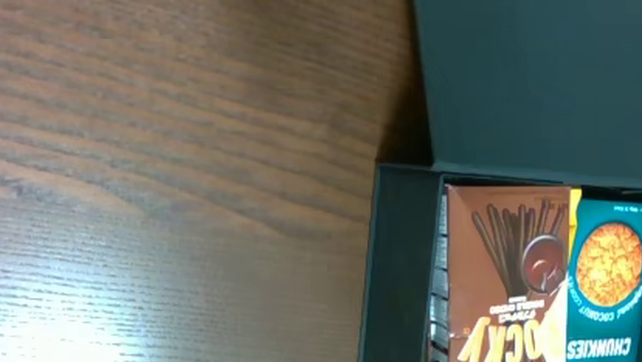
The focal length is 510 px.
How far back is pixel column 124, row 252 relative to pixel column 419, row 337, as seen by the camera? (Unit: centimetres) A rough figure will do. Don't use digits.
Four centimetres.
Estimate the distance that separates pixel column 124, row 252 and pixel column 419, row 337. (Unit: centimetres) A rough figure will do. Don't use digits.
Sixteen centimetres.
distance from camera to pixel column 106, row 252? (Unit: centimetres) A rough figure will do. Don't use digits.
Twenty-eight centimetres.
Please determine how far apart pixel column 327, row 135 and pixel column 376, row 182 are. (Unit: centimetres) A rough figure will do. Don't use digits.
Four centimetres.
What is the Euclidean distance between pixel column 61, row 53 and pixel column 129, row 13? (Unit: centimetres) A rough figure will do. Don't use digits.
Four centimetres.
I need to know if pixel column 376, row 182 is closer than 20 centimetres to the camera. (yes/no)
No.
From where this photo was taken, how far away is pixel column 327, row 135? (Unit: centimetres) A rough figure will do. Don't use digits.
Thirty-one centimetres.
Estimate the distance between the camera and pixel column 129, row 13. (Unit: centimetres) A rough figure will do. Don't use digits.
Twenty-eight centimetres.
